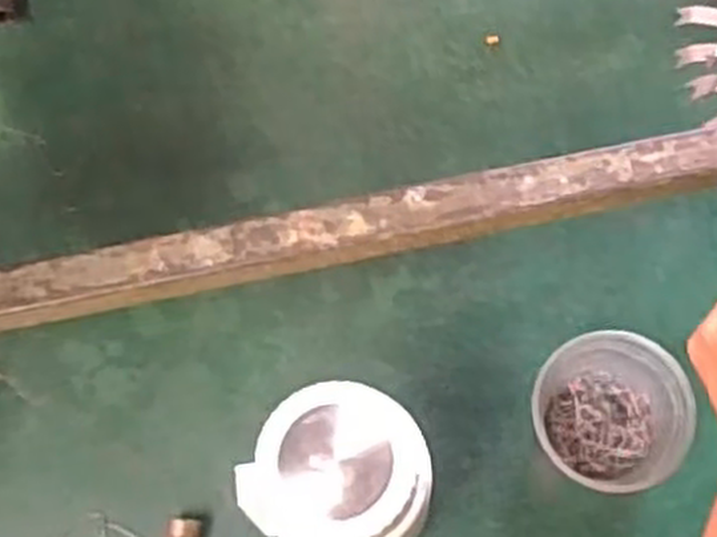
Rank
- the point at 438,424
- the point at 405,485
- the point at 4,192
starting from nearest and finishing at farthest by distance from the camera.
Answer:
the point at 405,485, the point at 438,424, the point at 4,192

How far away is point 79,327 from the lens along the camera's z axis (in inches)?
28.97

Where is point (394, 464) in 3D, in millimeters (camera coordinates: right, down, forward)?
(18, 100, 509)

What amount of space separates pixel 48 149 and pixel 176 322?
0.183 metres

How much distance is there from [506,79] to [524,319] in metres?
0.197

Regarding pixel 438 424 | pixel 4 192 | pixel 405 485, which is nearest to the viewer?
pixel 405 485

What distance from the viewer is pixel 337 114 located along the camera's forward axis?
805mm

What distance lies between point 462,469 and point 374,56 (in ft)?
1.120

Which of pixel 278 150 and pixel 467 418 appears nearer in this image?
pixel 467 418

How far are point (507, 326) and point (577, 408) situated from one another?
8.2 centimetres

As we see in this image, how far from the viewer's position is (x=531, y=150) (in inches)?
30.25

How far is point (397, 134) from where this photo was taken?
796 mm

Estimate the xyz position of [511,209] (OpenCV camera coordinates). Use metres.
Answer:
(0.090, -0.035, 0.589)

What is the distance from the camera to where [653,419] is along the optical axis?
0.684 meters

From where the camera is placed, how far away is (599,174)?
0.590 metres

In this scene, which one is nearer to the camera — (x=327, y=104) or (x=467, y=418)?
(x=467, y=418)

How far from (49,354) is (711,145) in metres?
0.478

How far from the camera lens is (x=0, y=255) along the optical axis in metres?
0.767

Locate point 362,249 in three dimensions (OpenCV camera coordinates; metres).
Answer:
(0.002, -0.011, 0.594)

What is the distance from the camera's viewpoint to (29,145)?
0.802 metres

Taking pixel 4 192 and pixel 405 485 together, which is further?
pixel 4 192

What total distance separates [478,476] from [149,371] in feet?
0.837

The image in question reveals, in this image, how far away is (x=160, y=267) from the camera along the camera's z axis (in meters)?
0.587
